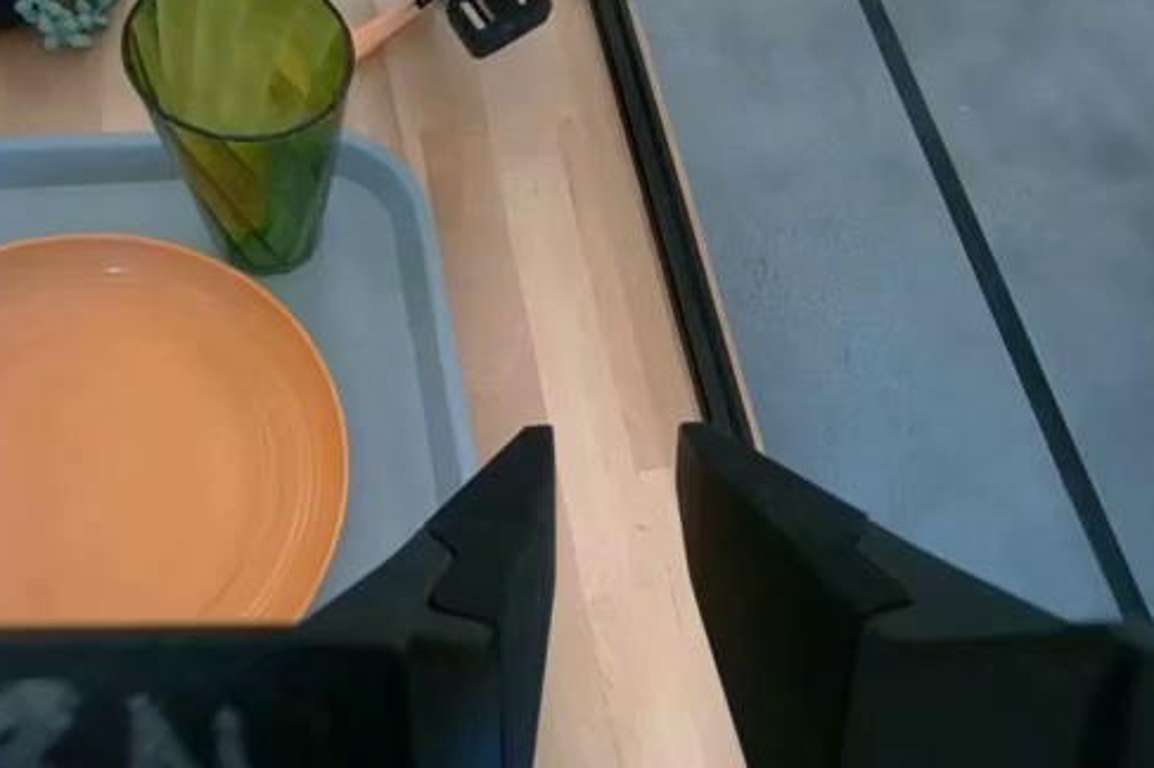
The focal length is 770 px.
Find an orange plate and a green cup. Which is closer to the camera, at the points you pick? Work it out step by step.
Orange plate: pixel (67, 434), depth: about 38.3 cm
Green cup: pixel (235, 34), depth: about 34.7 cm
Comparison: 34.7 < 38.3
Answer: green cup
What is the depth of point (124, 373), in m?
0.40
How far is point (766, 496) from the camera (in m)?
0.08
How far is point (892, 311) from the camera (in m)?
1.55
